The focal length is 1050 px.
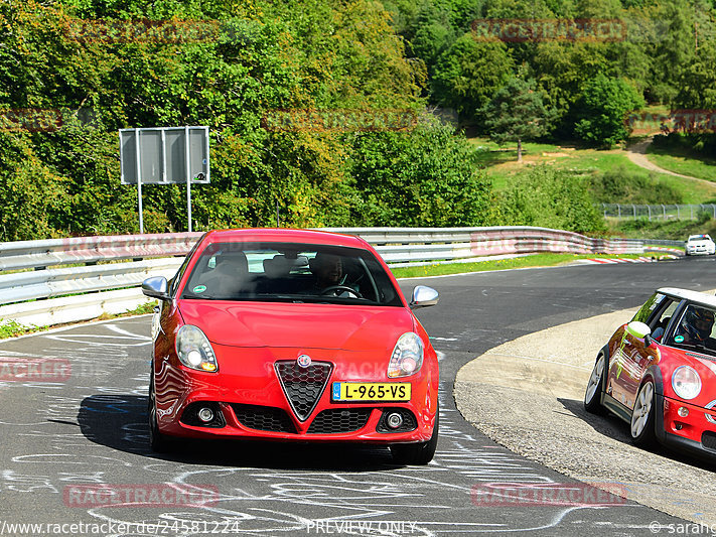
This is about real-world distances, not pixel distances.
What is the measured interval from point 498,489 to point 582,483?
65 cm

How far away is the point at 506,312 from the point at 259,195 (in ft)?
50.9

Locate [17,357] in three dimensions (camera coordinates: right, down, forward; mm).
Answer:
(-3466, 902, 10738)

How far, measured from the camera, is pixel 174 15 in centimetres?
2917

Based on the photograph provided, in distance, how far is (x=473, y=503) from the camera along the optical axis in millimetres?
5490

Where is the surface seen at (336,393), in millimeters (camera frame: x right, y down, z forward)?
(-122, 719, 6063)

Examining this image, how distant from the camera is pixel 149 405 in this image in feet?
22.2

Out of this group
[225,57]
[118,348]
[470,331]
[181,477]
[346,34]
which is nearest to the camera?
[181,477]

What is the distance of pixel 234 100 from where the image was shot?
98.4 feet

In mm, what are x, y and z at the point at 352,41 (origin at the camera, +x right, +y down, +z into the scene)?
(-281, -12666, 58876)

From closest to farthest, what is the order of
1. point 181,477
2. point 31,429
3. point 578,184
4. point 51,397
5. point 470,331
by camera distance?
point 181,477 < point 31,429 < point 51,397 < point 470,331 < point 578,184

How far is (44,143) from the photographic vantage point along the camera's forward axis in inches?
1055

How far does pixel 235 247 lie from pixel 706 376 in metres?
3.78

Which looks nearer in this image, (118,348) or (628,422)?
(628,422)

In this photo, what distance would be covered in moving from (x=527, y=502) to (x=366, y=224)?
3966cm

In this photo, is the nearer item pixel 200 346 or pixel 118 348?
pixel 200 346

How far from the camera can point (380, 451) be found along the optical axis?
712 cm

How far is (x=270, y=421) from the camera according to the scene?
19.8 ft

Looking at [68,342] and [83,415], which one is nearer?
[83,415]

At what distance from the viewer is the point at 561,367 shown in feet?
42.2

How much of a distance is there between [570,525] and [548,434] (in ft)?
9.72

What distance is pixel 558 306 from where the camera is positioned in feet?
61.3

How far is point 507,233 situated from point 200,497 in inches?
1155
